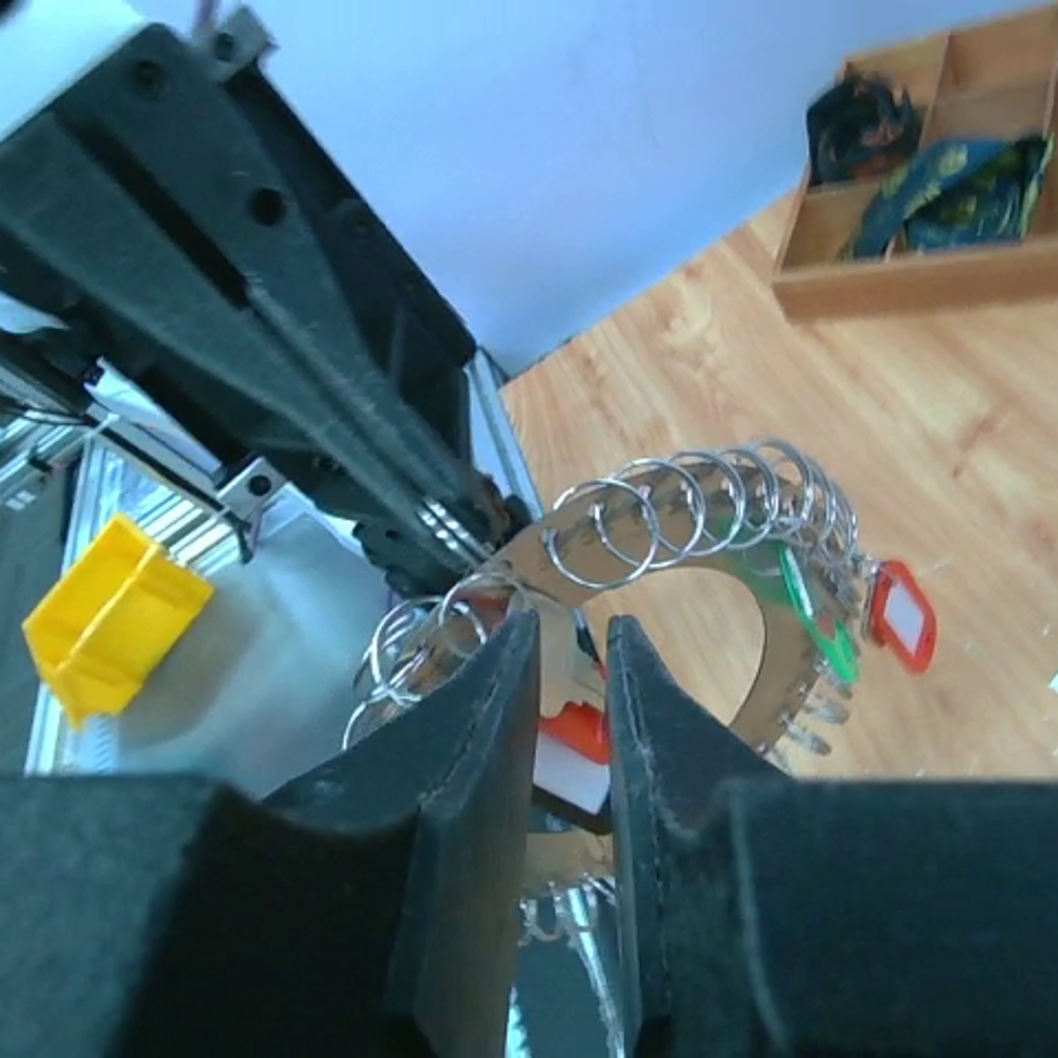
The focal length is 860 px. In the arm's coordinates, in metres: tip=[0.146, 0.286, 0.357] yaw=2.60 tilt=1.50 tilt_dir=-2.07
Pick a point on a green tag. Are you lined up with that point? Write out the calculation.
Green tag: pixel (838, 649)
Spot straight below the gripper: (930, 954)
Error right in the picture ≈ 0.031 m (measured in the arm's xy plane; from this camera angle, the point appears left of the landing spot)
Error up in the picture ≈ 0.024 m
Picture right, in the arm's axes = (cos(yaw), sin(yaw)) = (cos(2.60), sin(2.60)) = (-0.857, 0.516)
Picture up, in the arm's axes = (-sin(yaw), cos(yaw)) = (-0.516, -0.857)
Move = error right × picture right + error up × picture up = 0.031 × (-0.857, 0.516) + 0.024 × (-0.516, -0.857) = (-0.039, -0.005) m
Target = tip + move = (0.146, 0.286) + (-0.039, -0.005) = (0.107, 0.281) m
Distance to move = √((-0.039)² + (-0.005)²) = 0.039 m
Lined up (within 0.02 m)? 0.039 ≥ 0.02, so no
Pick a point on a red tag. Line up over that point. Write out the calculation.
Red tag: pixel (902, 611)
Spot straight below the gripper: (930, 954)
Error right in the picture ≈ 0.046 m (measured in the arm's xy plane; from this camera angle, the point appears left of the landing spot)
Error up in the picture ≈ 0.036 m
Picture right, in the arm's axes = (cos(yaw), sin(yaw)) = (cos(2.60), sin(2.60)) = (-0.857, 0.516)
Picture up, in the arm's axes = (-sin(yaw), cos(yaw)) = (-0.516, -0.857)
Move = error right × picture right + error up × picture up = 0.046 × (-0.857, 0.516) + 0.036 × (-0.516, -0.857) = (-0.058, -0.007) m
Target = tip + move = (0.146, 0.286) + (-0.058, -0.007) = (0.088, 0.279) m
Distance to move = √((-0.058)² + (-0.007)²) = 0.058 m
Lined up before the move (within 0.02 m)? 0.058 ≥ 0.02, so no
